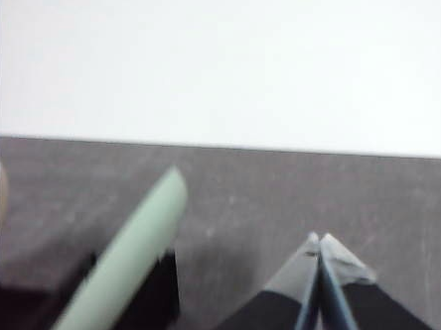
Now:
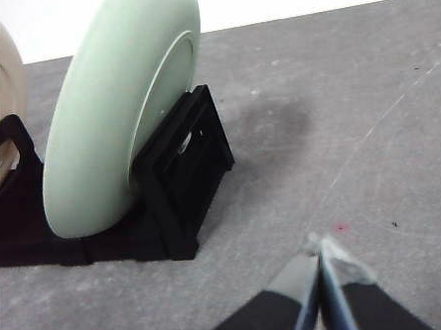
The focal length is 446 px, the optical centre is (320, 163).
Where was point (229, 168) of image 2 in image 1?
[175, 320]
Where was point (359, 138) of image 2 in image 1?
hidden
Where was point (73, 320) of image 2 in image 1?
out of view
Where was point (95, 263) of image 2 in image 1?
out of view
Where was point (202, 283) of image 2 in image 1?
out of view
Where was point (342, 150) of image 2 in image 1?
hidden
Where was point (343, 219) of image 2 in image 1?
out of view
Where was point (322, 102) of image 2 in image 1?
[268, 261]
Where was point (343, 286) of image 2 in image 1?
on the gripper
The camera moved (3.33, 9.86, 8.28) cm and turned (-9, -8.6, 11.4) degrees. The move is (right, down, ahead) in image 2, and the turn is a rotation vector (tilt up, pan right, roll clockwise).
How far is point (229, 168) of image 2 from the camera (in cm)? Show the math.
Same point in image 1: (175, 320)
Lens distortion: small
Corrected for the turn = (175, 320) rotated by (9, 8.6, -11.4) degrees = (275, 259)
Shift in y = 259 - 168 = 91 px
Pixels from centre = 259 - 163 = 96 px
Depth = (focal length × move down - pixels from centre × move ahead) / shift = (446 × 9.86 - 96 × 8.28) / 91 = (4397.56 - 794.88) / 91 = 3602.68 / 91 = 39.6 cm
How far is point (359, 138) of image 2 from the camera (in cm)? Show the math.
Same point in image 1: hidden, so can't triangulate
Estimated depth ≈ 40.0 cm
